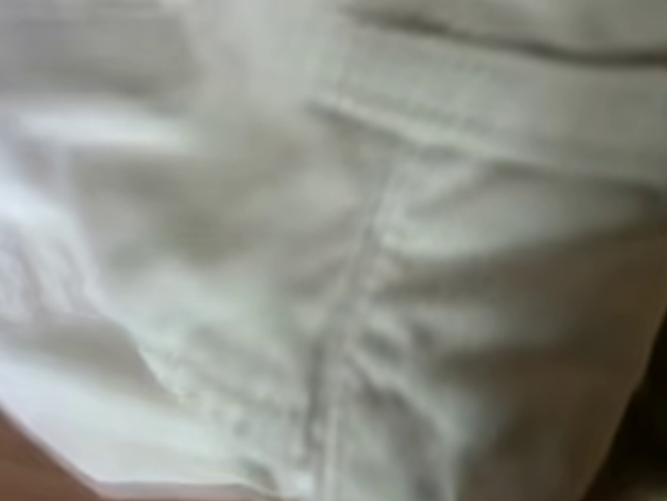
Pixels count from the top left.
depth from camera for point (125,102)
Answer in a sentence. From the viewpoint of this photo, point (125,102) is 8.0 in away.
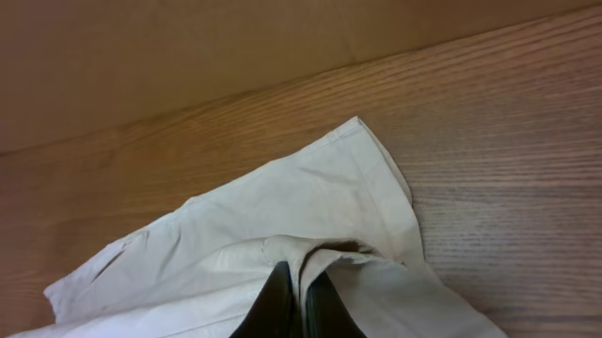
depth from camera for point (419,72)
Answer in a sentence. From the viewpoint of this photo, point (419,72) is 12.7 in away.
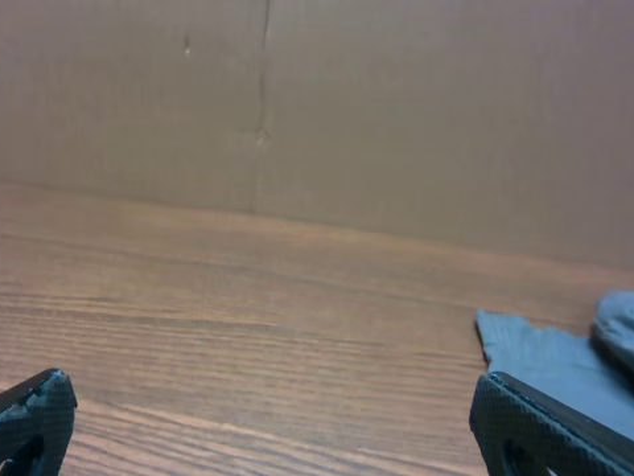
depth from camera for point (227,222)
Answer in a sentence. From the viewpoint of this photo, point (227,222) is 23.7 in away.
